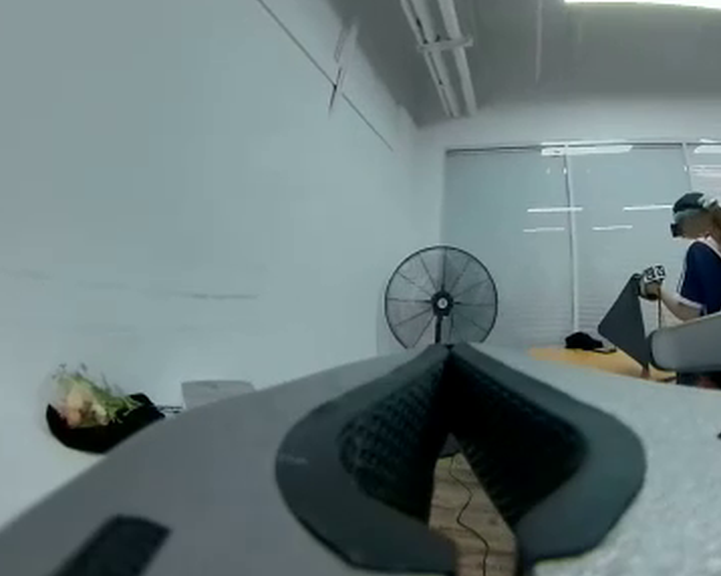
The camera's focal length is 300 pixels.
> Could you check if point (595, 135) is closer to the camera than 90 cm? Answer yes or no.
No.
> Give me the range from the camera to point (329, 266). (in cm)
Roughly 165.4 cm.
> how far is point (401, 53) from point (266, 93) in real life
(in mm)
Roughly 1880 mm.
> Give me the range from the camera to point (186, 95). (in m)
Roughly 0.797 m.
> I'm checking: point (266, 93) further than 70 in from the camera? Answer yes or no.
No.
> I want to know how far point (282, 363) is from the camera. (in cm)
Roughly 139.7 cm.
